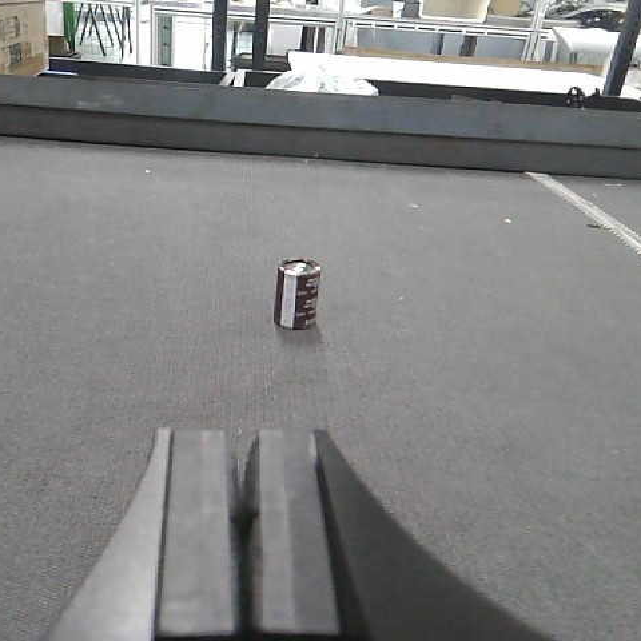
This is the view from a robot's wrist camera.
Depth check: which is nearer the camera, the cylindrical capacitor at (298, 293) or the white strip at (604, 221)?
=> cylindrical capacitor
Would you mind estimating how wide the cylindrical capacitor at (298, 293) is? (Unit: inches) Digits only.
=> 1.2
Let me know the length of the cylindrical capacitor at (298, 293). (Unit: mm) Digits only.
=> 50
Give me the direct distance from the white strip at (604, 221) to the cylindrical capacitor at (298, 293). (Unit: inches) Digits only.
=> 17.3
